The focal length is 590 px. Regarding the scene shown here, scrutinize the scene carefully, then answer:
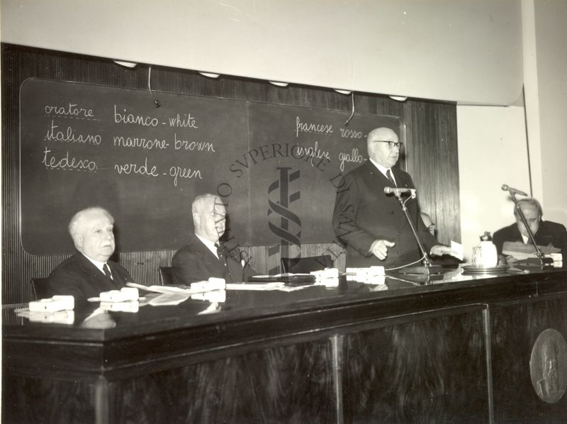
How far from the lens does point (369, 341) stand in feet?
7.13

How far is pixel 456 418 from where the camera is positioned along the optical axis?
7.97ft

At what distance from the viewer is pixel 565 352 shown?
9.58 feet

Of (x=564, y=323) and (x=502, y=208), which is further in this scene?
(x=502, y=208)

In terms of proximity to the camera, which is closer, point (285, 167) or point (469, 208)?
point (285, 167)

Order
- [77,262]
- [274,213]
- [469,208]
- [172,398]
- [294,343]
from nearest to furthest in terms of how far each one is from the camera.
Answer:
[172,398] < [294,343] < [77,262] < [274,213] < [469,208]

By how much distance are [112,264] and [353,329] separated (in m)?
1.29

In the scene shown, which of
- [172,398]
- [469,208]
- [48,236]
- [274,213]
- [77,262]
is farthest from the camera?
[469,208]

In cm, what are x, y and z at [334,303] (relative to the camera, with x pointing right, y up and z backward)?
(18, -32, -205)

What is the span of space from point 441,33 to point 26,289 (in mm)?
3865

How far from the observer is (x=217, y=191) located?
422 cm

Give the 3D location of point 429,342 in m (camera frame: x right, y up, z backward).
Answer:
(0.59, -0.53, -2.38)

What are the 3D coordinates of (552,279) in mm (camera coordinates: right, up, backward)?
(1338, -337, -2936)

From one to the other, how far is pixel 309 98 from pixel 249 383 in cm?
329

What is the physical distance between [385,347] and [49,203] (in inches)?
88.4

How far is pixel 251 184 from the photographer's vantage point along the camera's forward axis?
440cm

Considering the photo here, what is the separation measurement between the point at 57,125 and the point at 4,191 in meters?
0.51

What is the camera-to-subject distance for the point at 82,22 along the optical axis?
3.32 meters

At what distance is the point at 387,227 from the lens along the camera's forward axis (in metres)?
3.45

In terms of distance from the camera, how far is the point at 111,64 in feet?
12.5

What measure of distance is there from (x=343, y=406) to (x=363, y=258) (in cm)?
153

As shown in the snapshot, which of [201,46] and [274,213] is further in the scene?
[274,213]

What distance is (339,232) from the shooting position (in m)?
3.19
